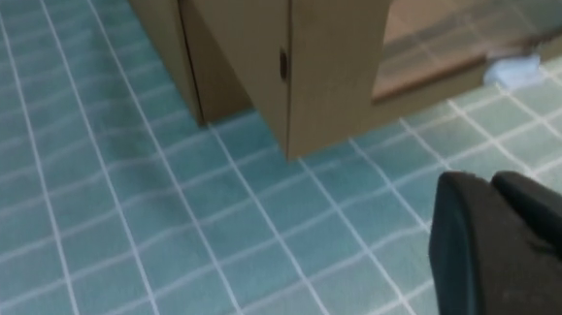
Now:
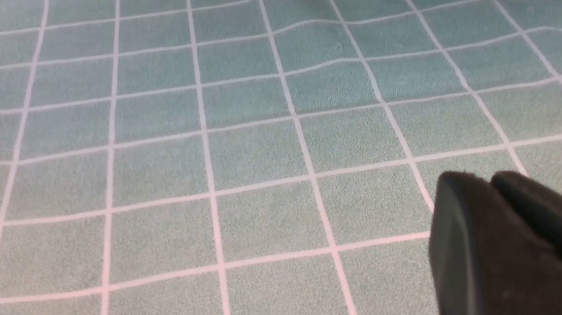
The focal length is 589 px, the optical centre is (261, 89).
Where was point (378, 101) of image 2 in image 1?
[234, 309]
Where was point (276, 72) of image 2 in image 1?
[146, 294]
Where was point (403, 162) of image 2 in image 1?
out of view
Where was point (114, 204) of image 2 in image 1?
out of view
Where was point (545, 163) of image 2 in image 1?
out of view
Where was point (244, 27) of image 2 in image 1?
[110, 248]
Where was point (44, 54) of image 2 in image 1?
out of view
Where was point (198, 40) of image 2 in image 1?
[71, 272]
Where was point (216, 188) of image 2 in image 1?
out of view
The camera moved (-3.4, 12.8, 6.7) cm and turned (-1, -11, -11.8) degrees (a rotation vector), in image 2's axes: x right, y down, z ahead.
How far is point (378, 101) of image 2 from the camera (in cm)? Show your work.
Match in image 1: (234, 309)
Lens distortion: small
Without the rotation = (234, 309) rotated by (1, 11, 11.8) degrees = (303, 299)
Parallax in y = 299 - 101 = 198 px
Pixels from centre = 299 - 89 = 210 px
Depth = (focal length · move down - pixels from centre · move ahead) / parallax = (589 · 12.8 - 210 · 6.7) / 198 = (7539.2 - 1407) / 198 = 6132.2 / 198 = 31.0 cm
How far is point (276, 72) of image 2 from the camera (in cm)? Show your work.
Match in image 1: (146, 294)
Lens distortion: small
Without the rotation = (146, 294) rotated by (1, 11, 11.8) degrees = (223, 262)
Parallax in y = 262 - 72 = 190 px
Pixels from centre = 262 - 89 = 173 px
Depth = (focal length · move down - pixels from centre · move ahead) / parallax = (589 · 12.8 - 173 · 6.7) / 190 = (7539.2 - 1159.1) / 190 = 6380.1 / 190 = 33.6 cm
